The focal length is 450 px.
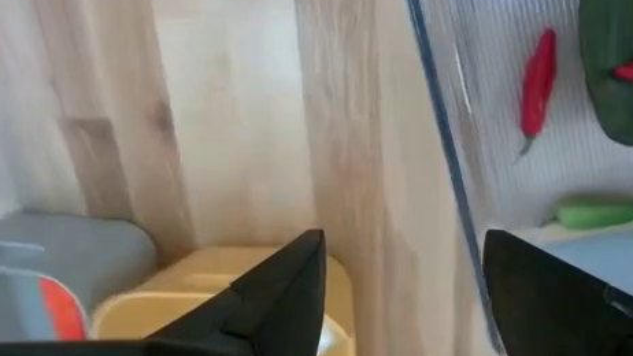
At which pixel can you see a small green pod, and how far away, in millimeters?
(603, 214), 239 millimeters

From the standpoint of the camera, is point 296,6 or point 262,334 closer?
point 262,334

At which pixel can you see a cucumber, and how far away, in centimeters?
(614, 19), 18.9 centimeters

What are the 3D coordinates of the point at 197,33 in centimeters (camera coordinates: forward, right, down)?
(27.5, -7.0, -8.7)

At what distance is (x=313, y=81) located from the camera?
10.56 inches

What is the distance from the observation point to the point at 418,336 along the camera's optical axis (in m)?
0.311

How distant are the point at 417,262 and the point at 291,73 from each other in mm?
147

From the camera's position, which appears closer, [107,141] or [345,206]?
[345,206]

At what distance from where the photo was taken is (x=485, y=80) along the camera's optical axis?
9.61 inches

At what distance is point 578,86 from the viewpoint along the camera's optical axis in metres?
0.233

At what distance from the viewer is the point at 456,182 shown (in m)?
0.260

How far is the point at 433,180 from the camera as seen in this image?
10.68 inches

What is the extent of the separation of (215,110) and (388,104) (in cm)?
10.9

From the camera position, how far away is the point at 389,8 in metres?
0.245

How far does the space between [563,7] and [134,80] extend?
0.257 meters

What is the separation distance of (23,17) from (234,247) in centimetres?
19.6

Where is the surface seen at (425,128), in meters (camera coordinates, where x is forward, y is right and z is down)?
(0.262, 0.066, -0.030)

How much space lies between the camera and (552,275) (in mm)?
75

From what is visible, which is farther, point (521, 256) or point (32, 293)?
point (32, 293)
